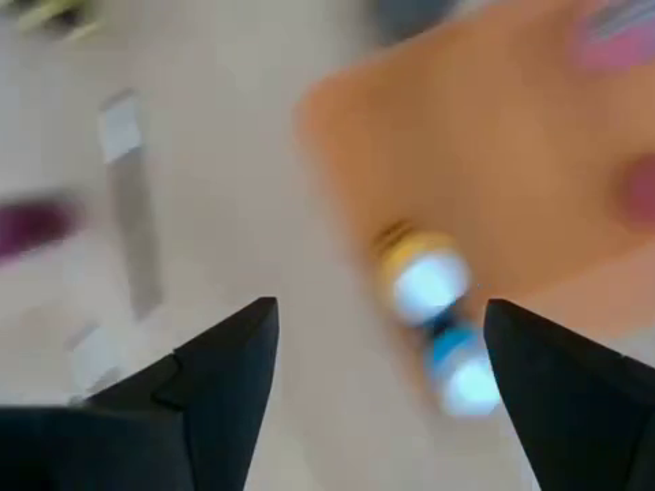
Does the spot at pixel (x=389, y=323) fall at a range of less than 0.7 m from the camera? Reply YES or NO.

YES

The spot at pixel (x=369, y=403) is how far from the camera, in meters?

0.320 m

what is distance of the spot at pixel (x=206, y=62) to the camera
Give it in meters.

0.276 m

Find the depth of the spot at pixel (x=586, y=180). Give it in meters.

0.285 m

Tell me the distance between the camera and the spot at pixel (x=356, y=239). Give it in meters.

0.296 m

